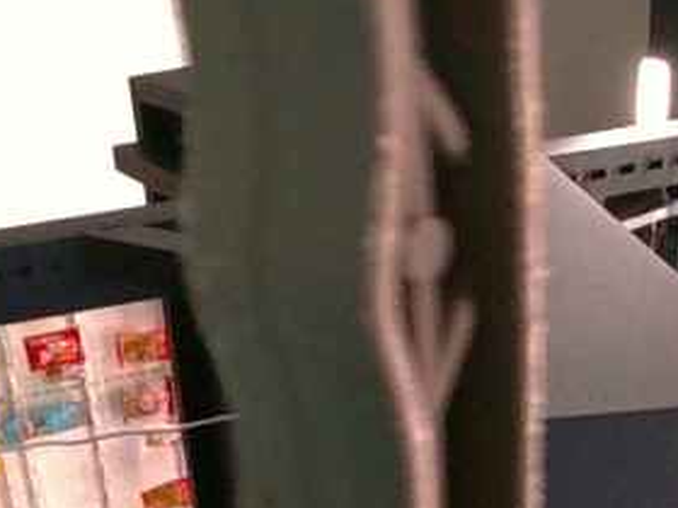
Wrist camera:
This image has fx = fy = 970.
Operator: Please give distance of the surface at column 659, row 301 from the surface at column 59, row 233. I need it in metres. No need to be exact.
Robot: 0.41 metres
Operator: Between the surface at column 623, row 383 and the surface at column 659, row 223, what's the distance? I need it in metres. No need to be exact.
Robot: 0.56 metres
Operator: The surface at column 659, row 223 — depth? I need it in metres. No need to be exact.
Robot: 0.83 metres
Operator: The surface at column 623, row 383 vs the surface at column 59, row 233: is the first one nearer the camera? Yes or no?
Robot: yes
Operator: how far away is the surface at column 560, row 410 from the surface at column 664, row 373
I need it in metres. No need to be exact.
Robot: 0.04 metres
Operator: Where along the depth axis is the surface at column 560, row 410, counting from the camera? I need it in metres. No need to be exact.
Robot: 0.29 metres
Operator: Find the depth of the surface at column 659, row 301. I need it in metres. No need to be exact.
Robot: 0.36 metres
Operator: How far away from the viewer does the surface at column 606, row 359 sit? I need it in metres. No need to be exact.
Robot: 0.32 metres
